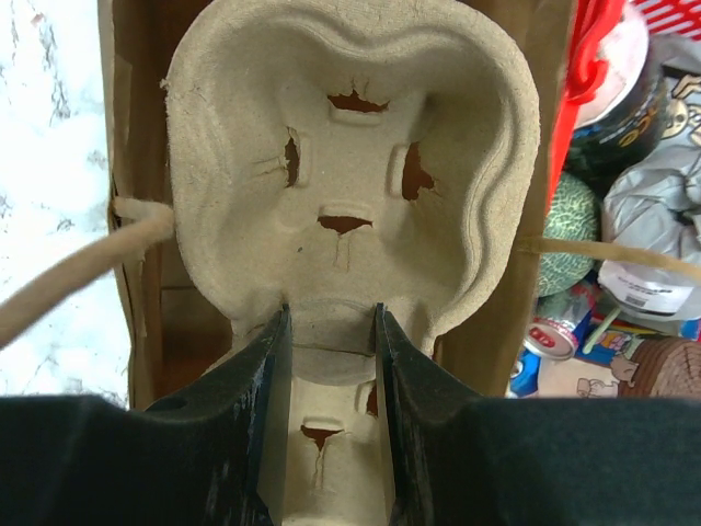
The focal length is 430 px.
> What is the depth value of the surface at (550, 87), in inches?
5.2 in
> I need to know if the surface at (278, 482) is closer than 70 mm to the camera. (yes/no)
No
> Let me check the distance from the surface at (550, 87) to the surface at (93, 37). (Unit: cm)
35.8 cm
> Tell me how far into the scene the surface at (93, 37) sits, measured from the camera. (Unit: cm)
33.6 cm
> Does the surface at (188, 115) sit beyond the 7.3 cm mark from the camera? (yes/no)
Yes
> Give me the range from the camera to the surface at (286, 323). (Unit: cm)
13.4 cm
